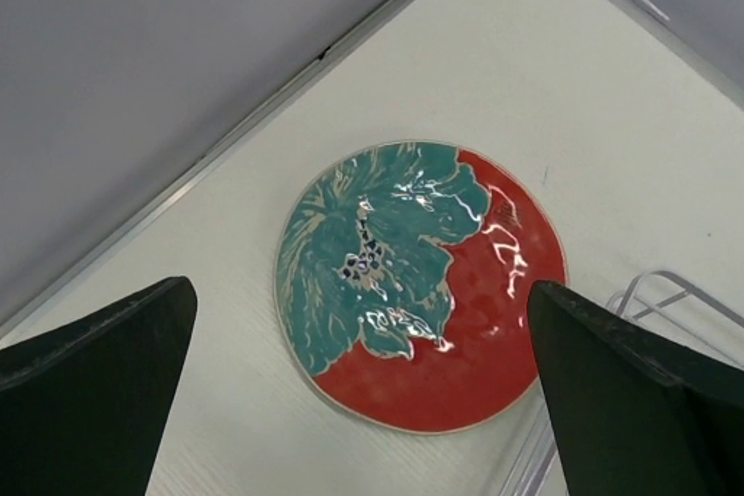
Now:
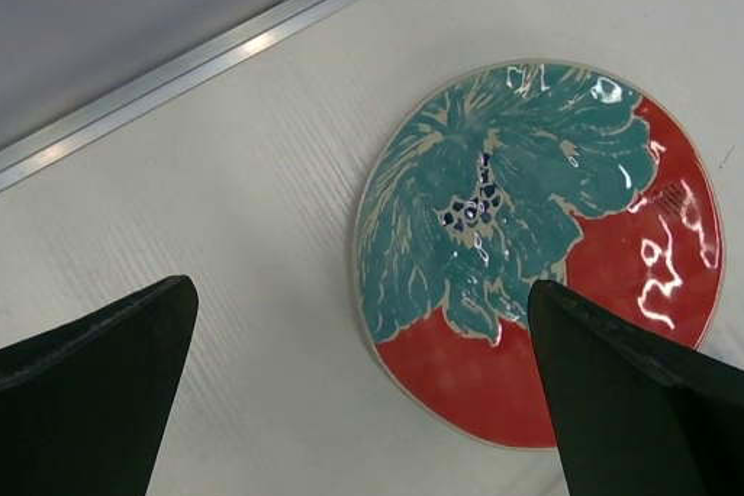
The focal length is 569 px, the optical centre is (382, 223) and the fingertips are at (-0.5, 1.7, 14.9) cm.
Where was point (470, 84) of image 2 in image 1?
[333, 174]
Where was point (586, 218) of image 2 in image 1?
[451, 244]
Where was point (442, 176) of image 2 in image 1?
[332, 244]
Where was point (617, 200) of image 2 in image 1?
[469, 226]
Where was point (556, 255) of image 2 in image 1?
[437, 278]
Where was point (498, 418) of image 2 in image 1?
[427, 412]
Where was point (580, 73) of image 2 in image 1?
[409, 145]
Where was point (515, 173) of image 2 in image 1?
[387, 227]
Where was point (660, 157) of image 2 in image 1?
[489, 187]
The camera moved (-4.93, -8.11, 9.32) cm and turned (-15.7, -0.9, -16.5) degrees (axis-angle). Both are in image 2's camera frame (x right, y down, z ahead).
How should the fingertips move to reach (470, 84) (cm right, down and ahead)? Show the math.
Same point in image 1: (333, 174)
Lens distortion: small
Without the rotation = (333, 174) rotated by (15.7, 0.9, 16.5) degrees = (379, -1)
Disparity in x = 379 - 470 = -91 px
Pixels from centre = 379 - 382 = -3 px
Depth = (focal length * move right - pixels from centre * move ahead) / disparity = (569 * (-4.93) - (-3) * 9.32) / (-91) = (-2805.17 - (-27.96)) / (-91) = -2777.21 / (-91) = 30.5 cm
Right of the camera = (x - centre x) * depth / focal length = (470 - 382) * 30.5 / 569 = 4.7 cm
Down from the camera = (y - centre y) * depth / focal length = (84 - 223) * 30.5 / 569 = -7.5 cm
From the fingertips = (right, down, depth) - fingertips = (4.7, -7.5, 30.5) - (-0.5, 1.7, 14.9) = (5.2, -9.2, 15.6) cm
Would the fingertips close on that exact spot? no
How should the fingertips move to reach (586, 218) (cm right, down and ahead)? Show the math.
Same point in image 1: (451, 244)
Lens distortion: small
Without the rotation = (451, 244) rotated by (15.7, 0.9, 16.5) degrees = (475, 109)
Disparity in x = 475 - 586 = -111 px
Pixels from centre = 475 - 382 = 93 px
Depth = (focal length * move right - pixels from centre * move ahead) / disparity = (569 * (-4.93) - 93 * 9.32) / (-111) = (-2805.17 - 866.76) / (-111) = -3671.93 / (-111) = 33.1 cm
Right of the camera = (x - centre x) * depth / focal length = (586 - 382) * 33.1 / 569 = 11.9 cm
Down from the camera = (y - centre y) * depth / focal length = (218 - 223) * 33.1 / 569 = -0.3 cm
From the fingertips = (right, down, depth) - fingertips = (11.9, -0.3, 33.1) - (-0.5, 1.7, 14.9) = (12.4, -2.0, 18.2) cm
Would the fingertips close on that exact spot? no
